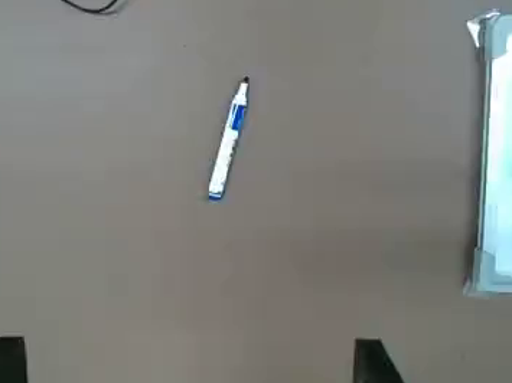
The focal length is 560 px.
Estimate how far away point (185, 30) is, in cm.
60.3
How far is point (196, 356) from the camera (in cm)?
63.7
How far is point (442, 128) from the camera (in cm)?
60.2
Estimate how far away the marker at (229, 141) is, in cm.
60.4
